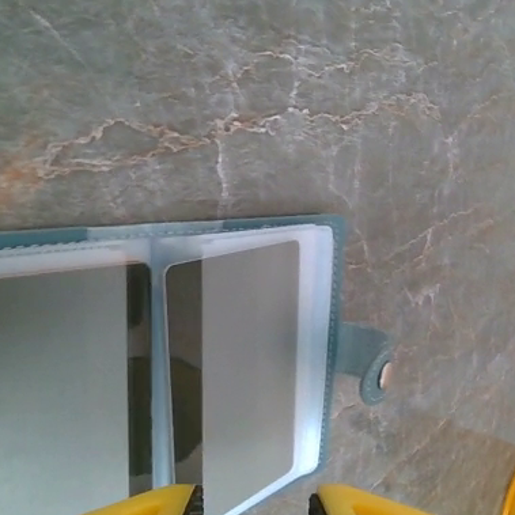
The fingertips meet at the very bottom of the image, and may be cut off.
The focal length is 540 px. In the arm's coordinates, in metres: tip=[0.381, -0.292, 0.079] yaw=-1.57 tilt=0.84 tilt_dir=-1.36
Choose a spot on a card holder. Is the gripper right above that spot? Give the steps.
Card holder: at (18, 381)
Spot straight below the gripper: (89, 410)
Gap right in the image ≈ -0.016 m
Gap up in the image ≈ 0.013 m
Image right, in the arm's axes = (cos(yaw), sin(yaw)) = (cos(-1.57), sin(-1.57)) = (0.001, -1.000)
Image up, in the arm's axes = (-sin(yaw), cos(yaw)) = (1.000, 0.001)
Move = gap right × image right + gap up × image up = -0.016 × (0.001, -1.000) + 0.013 × (1.000, 0.001) = (0.013, 0.016) m
New position = tip + move = (0.381, -0.292) + (0.013, 0.016) = (0.394, -0.276) m
Length of the move = √(0.013² + 0.016²) = 0.021 m
Lined up (within 0.02 m)? 0.021 ≥ 0.02, so no
